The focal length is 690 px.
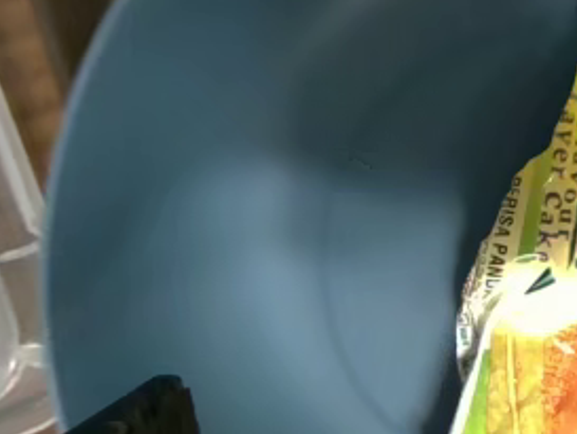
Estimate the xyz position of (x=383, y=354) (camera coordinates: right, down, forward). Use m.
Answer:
(0.024, 0.034, 0.174)

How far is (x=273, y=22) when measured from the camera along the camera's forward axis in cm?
15.4

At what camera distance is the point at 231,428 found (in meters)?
0.168

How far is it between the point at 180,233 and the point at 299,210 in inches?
1.14

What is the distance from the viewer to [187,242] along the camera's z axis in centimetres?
16.6

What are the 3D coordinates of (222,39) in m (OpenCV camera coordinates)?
(-0.013, -0.038, 0.151)

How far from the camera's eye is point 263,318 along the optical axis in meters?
0.175

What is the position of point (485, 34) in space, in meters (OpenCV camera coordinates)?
(0.047, -0.044, 0.157)

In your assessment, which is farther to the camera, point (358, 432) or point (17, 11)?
point (17, 11)

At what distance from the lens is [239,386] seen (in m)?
0.171

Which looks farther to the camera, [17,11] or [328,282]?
[17,11]

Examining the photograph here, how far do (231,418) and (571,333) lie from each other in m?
0.080

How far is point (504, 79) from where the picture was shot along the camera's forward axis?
159 millimetres

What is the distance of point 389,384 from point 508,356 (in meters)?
0.037

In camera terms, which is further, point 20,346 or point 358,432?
point 20,346

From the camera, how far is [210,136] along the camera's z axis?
0.162 metres

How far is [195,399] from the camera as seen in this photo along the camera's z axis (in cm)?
16.5

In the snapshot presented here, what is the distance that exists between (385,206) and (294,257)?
0.026 metres

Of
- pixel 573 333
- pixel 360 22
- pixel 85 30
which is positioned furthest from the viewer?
pixel 85 30

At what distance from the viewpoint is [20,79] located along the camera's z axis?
0.675ft

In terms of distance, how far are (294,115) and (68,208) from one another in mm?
54

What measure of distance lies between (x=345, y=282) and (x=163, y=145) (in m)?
0.055

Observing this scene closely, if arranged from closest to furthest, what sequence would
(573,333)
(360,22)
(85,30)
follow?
(573,333) < (360,22) < (85,30)
